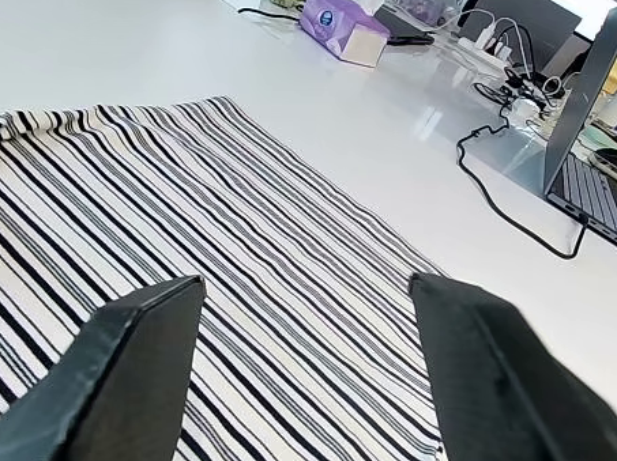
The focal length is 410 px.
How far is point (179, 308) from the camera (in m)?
0.087
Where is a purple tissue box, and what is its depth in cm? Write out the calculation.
Pixel: (334, 18)
Endpoints: (326, 48), (360, 7)
Size in pixels = sqrt((360 - 326)^2 + (48 - 7)^2) = 53 px
Physical size: about 8.1 cm
Distance = focal length * physical size / size in pixels = 410 * 8.1 / 53 = 62.7 cm
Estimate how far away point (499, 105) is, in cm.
92.3
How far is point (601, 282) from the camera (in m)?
0.450
